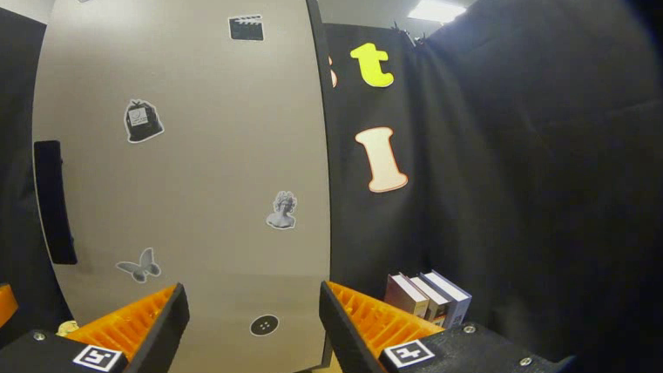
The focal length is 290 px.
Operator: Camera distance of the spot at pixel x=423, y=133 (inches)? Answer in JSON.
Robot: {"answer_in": 46.3}
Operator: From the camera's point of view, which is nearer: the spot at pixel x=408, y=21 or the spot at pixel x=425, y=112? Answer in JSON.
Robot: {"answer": "spot at pixel x=425, y=112"}
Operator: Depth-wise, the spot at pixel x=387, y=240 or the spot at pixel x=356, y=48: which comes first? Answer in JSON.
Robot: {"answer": "spot at pixel x=387, y=240"}
